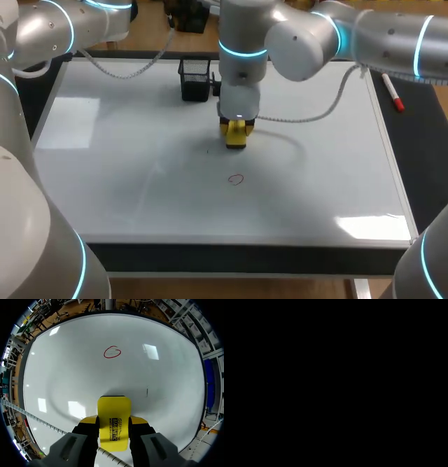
[INFO] the eraser at <113, 418> vs the board at <63, 369> farther: the board
[INFO] spatial distance the board at <63, 369> to the surface at <101, 386>: 3.9 inches
[INFO] viewer distance to the surface at <135, 394>: 5.4 inches
[INFO] the surface at <80, 369> distance from lens: 5.4 inches
[INFO] the surface at <101, 386> camera range: 5.4 inches
[INFO] the surface at <134, 389> depth estimate: 5.5 inches
[INFO] measured depth of the surface at <147, 382>: 5.6 inches
